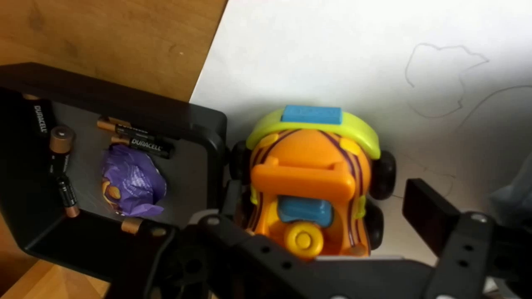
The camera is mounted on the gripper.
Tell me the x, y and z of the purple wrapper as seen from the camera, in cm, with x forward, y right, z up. (22.0, -9.7, -2.0)
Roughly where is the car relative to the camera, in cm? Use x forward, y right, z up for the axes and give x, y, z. (14.5, 2.0, -0.5)
